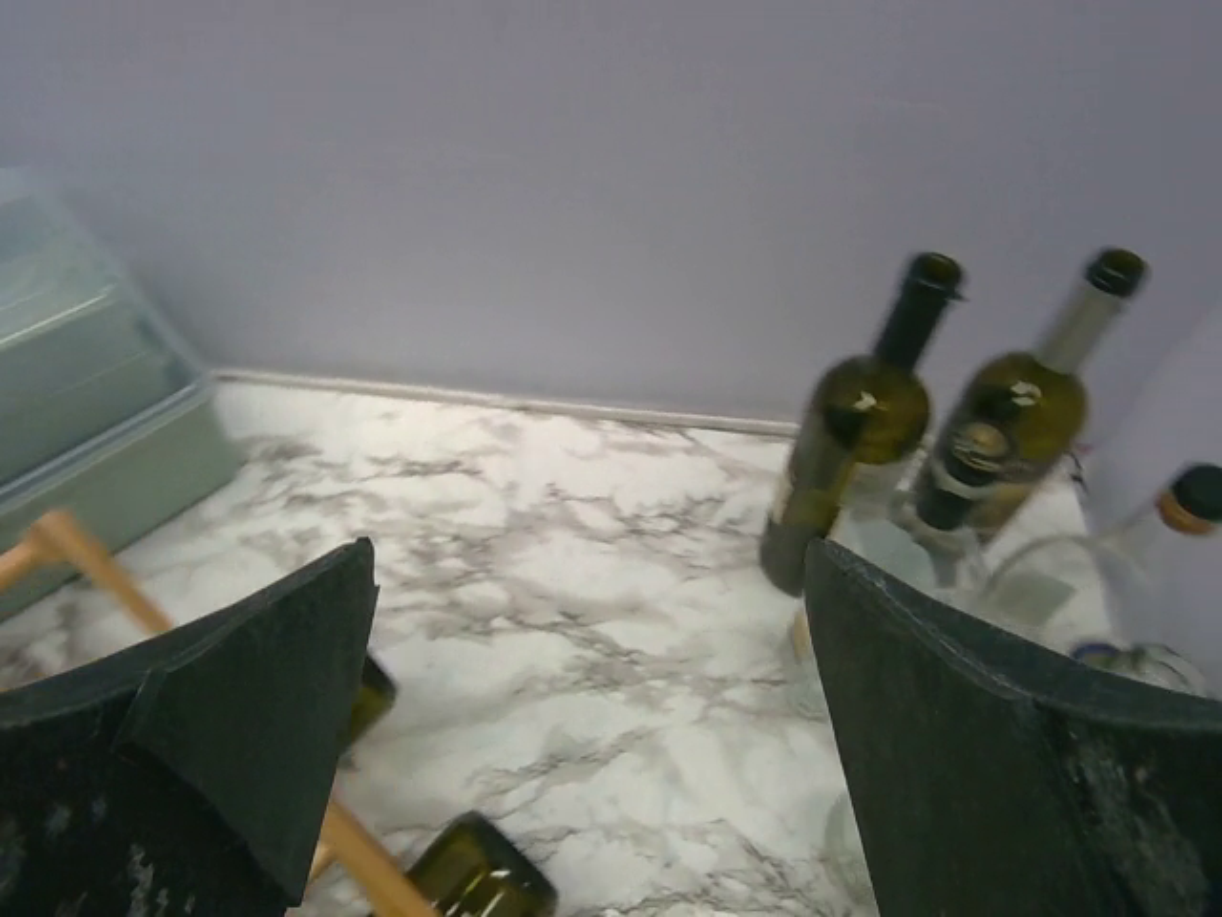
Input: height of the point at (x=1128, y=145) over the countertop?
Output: 28.3 cm.
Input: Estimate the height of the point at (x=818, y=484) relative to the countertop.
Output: 14.0 cm.
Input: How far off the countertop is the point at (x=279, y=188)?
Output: 19.6 cm.
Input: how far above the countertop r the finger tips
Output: 39.6 cm.
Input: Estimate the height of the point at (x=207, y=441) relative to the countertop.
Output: 6.4 cm.
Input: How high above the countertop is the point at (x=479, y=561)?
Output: 0.0 cm.
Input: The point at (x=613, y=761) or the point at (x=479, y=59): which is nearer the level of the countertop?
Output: The point at (x=613, y=761).
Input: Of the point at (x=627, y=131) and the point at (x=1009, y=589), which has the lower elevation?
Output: The point at (x=1009, y=589).
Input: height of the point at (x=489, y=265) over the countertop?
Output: 14.2 cm.
